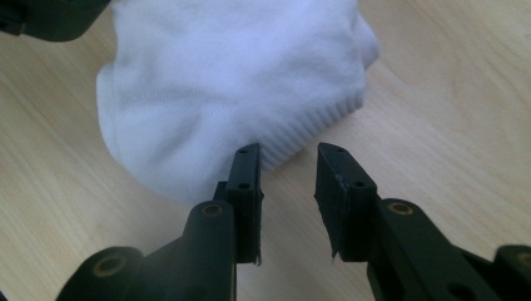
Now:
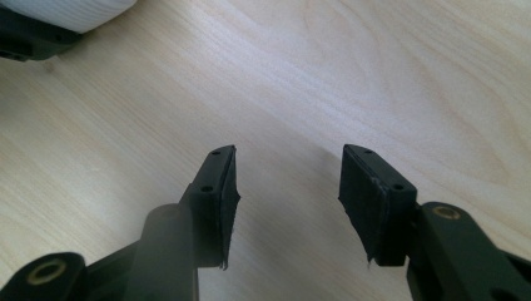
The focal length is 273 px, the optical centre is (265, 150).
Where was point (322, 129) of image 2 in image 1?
[458, 199]
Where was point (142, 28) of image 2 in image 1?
hidden
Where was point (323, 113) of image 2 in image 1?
[461, 182]
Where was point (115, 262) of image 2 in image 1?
on the gripper
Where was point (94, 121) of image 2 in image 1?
hidden
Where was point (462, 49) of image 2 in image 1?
out of view
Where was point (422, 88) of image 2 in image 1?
out of view
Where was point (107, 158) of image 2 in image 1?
hidden
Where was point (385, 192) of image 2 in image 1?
on the gripper
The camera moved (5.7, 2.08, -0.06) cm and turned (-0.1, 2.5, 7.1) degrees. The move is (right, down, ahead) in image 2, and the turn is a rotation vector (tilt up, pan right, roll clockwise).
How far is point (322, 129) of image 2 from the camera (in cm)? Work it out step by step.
Match in image 1: (458, 199)
Lens distortion: small
Without the rotation = (458, 199) rotated by (0.1, -2.5, -7.1) degrees = (445, 174)
Shift in x = 445 - 322 = 123 px
Pixels from centre = 445 - 265 = 180 px
Depth = (focal length * move right - pixels from centre * move ahead) / shift = (273 * 5.7 - 180 * (-0.06)) / 123 = (1556.1 - (-10.8)) / 123 = 1566.9 / 123 = 12.7 cm
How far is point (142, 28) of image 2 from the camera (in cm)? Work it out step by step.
Match in image 1: hidden, so can't triangulate
Estimated depth ≈ 13.3 cm
